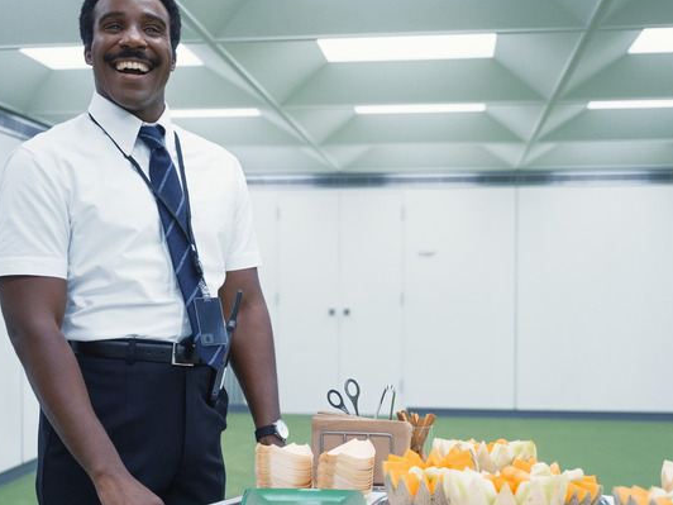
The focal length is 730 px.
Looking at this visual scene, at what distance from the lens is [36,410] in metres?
4.69

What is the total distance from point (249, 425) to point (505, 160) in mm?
3190

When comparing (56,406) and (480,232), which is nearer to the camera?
(56,406)

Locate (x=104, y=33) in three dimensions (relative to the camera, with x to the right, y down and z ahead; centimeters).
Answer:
(-43, -40, 132)

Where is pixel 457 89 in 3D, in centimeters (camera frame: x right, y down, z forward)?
(65, -88, 393)

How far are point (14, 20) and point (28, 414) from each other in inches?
107

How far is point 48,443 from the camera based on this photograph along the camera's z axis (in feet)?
4.33

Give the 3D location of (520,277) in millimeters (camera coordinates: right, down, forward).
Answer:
(1699, 233, 6779)

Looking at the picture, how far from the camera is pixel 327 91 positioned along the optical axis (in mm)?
3982

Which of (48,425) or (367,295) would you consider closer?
(48,425)

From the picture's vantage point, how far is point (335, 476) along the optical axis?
4.14 ft

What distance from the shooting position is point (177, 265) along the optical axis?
4.37 feet

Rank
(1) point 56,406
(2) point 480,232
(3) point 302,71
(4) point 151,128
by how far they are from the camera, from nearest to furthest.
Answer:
(1) point 56,406 < (4) point 151,128 < (3) point 302,71 < (2) point 480,232

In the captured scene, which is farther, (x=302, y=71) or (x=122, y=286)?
(x=302, y=71)

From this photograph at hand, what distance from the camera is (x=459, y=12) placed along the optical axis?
2778 millimetres

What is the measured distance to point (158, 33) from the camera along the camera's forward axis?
1.36 metres

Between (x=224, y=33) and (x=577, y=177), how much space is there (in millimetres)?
4659

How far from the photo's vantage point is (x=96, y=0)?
4.53 feet

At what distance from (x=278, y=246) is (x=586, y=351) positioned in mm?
2993

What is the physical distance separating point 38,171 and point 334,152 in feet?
15.4

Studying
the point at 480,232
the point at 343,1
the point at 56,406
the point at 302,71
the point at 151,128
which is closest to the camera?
the point at 56,406

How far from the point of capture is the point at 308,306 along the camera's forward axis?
6.89 metres

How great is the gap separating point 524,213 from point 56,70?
433cm
